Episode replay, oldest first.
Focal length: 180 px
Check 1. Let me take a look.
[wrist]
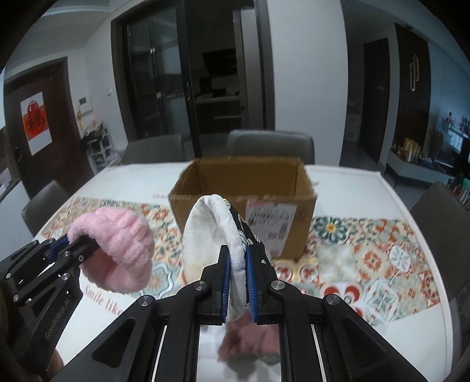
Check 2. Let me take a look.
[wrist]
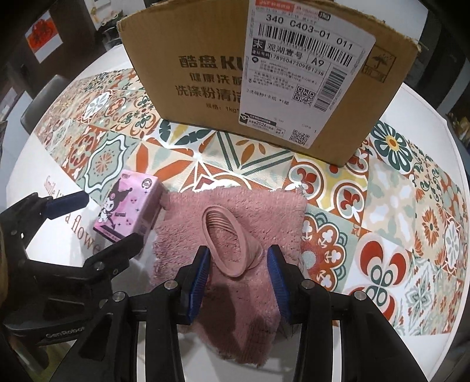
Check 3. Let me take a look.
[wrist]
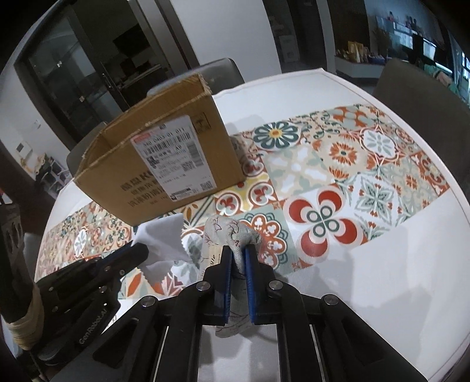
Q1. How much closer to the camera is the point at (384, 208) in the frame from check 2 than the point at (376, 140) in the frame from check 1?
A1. 81.2 inches

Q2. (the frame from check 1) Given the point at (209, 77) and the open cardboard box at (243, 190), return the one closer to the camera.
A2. The open cardboard box at (243, 190)

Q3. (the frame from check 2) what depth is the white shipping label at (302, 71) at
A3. 3.6 inches

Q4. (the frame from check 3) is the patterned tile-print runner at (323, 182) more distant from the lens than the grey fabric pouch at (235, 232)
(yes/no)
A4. Yes

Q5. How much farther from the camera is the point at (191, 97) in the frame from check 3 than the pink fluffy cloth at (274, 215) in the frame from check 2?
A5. 5.6 inches

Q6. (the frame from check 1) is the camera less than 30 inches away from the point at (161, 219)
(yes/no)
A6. Yes

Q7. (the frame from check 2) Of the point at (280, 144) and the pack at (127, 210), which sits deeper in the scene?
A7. The point at (280, 144)

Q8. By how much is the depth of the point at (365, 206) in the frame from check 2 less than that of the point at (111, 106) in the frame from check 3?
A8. 80.4 inches

